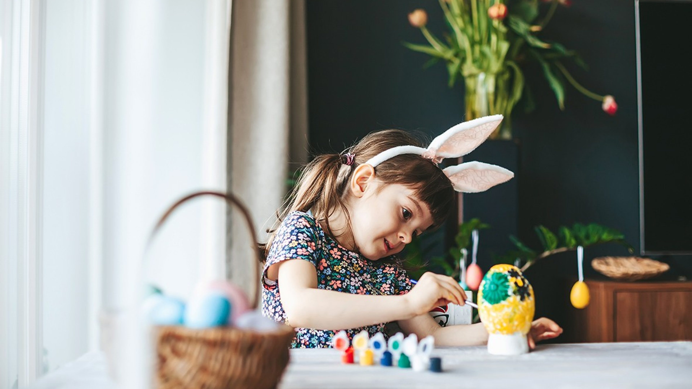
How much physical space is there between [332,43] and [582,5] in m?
1.10

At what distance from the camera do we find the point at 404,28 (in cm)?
254

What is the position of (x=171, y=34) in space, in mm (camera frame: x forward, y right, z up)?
(2053, -590, 540)

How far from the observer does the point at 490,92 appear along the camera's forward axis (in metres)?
2.21

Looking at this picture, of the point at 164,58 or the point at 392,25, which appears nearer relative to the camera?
the point at 164,58

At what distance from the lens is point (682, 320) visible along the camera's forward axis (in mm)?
2137

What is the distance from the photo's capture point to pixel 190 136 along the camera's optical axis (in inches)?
82.2

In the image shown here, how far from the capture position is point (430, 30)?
2.55m

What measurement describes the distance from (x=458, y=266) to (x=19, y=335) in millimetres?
1369

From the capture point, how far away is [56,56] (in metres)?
1.44

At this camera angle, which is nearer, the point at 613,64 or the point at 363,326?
the point at 363,326

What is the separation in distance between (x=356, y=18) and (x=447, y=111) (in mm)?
539

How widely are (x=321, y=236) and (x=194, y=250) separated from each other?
3.31ft

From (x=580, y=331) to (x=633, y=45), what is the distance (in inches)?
50.8

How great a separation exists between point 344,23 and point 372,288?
1.56m

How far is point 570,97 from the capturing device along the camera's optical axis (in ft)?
8.57

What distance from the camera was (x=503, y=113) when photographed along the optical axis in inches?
88.9

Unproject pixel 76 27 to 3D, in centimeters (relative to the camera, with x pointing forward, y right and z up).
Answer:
(149, -66, 41)

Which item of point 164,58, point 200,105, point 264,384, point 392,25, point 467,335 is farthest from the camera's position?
point 392,25

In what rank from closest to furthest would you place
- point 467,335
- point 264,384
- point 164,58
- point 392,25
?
point 264,384 → point 467,335 → point 164,58 → point 392,25

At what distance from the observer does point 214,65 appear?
215cm

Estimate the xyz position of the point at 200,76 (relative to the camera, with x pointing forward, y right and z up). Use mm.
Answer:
(2168, -517, 420)
